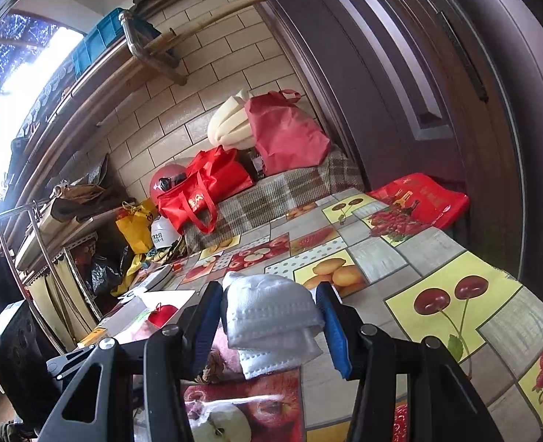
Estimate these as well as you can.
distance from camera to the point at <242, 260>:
0.536 meters
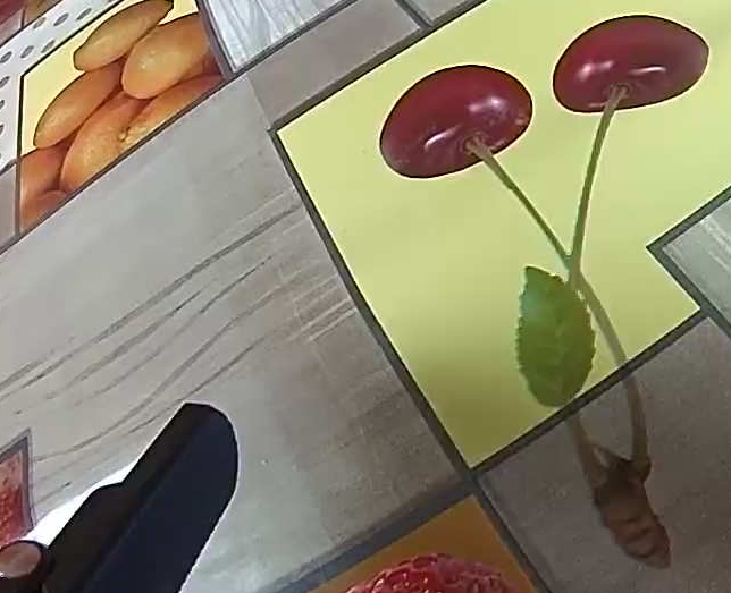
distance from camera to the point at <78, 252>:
0.210 meters
